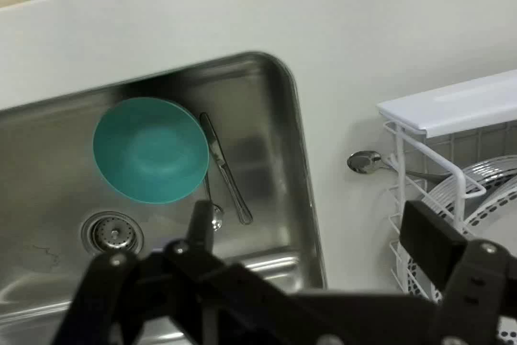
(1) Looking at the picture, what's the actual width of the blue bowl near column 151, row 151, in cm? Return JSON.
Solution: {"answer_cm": 17.7}
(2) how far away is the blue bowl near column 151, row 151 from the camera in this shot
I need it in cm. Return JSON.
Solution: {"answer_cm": 59.2}
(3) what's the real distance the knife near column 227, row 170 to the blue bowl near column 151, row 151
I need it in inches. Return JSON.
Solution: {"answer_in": 5.2}
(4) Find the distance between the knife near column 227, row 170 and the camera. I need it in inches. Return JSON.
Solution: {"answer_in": 24.0}
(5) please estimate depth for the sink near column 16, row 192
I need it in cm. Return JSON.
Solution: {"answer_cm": 61.8}
